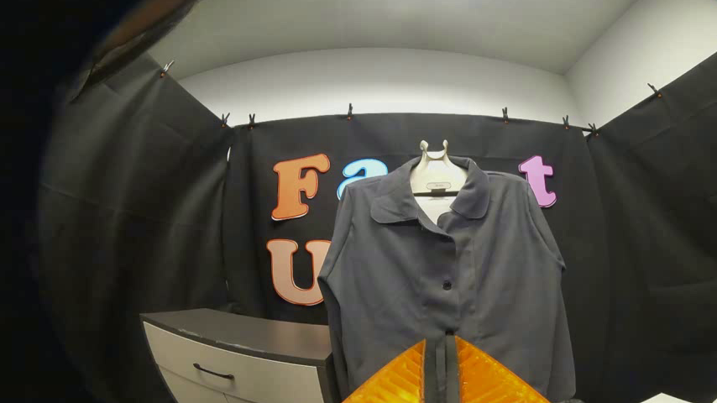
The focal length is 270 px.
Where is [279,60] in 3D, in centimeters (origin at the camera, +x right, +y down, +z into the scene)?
(-90.4, -161.1, 237.3)

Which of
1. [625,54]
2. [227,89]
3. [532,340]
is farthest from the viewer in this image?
[227,89]

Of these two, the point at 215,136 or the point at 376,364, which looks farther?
the point at 215,136

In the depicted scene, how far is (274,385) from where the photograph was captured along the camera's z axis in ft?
1.437

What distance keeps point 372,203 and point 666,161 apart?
130.9 centimetres

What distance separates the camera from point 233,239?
1.327 metres

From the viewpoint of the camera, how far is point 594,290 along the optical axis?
34.85 inches

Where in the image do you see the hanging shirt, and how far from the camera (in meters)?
[449, 285], 0.469 meters

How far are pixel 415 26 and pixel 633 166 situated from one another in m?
2.133

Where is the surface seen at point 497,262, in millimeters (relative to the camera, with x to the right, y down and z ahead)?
(260, 132, 462)

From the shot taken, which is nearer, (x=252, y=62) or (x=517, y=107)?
(x=517, y=107)

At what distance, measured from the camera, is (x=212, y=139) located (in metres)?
1.343

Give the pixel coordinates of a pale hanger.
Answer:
[436, 170]

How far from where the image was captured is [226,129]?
1.454m

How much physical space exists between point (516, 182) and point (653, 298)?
103.0 cm

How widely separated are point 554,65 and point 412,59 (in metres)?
1.418

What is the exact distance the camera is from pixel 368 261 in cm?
52.1

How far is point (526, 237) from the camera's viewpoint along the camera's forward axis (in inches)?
18.39

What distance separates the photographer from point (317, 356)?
18.50 inches
